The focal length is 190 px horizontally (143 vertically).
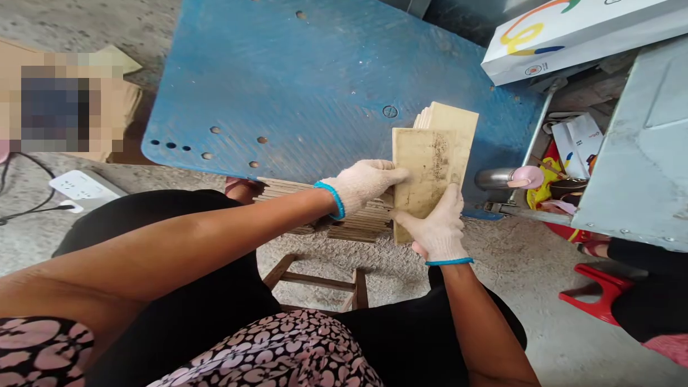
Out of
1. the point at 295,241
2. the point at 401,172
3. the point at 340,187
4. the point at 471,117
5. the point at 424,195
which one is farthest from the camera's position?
the point at 295,241

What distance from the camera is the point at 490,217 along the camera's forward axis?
468 mm

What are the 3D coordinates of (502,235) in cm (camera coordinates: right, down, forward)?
(66.6, 23.9, 66.9)

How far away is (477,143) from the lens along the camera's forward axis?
17.33 inches

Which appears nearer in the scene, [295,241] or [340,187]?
[340,187]

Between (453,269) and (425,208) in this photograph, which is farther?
(425,208)

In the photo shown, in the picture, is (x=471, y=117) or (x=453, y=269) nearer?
(x=453, y=269)

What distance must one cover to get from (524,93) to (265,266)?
3.392ft

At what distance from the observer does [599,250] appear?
62.0 cm

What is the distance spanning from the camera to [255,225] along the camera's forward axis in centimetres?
19.3

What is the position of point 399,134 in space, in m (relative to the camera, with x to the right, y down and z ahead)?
(0.074, -0.103, 0.239)

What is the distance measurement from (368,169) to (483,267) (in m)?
0.86

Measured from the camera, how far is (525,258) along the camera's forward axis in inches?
27.62

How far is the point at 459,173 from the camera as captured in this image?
1.150 ft

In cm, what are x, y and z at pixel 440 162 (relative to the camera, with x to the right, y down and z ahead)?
(15.2, -6.4, 27.1)

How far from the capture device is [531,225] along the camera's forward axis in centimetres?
66.9

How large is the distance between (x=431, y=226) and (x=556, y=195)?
877mm

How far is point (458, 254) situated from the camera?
0.23m

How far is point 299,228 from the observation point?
42.5 centimetres

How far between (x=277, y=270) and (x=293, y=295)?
22.8 cm

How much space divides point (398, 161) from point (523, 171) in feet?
0.99

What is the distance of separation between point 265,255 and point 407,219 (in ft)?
1.89

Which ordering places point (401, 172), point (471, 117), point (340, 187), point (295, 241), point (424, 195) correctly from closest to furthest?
point (340, 187), point (401, 172), point (424, 195), point (471, 117), point (295, 241)
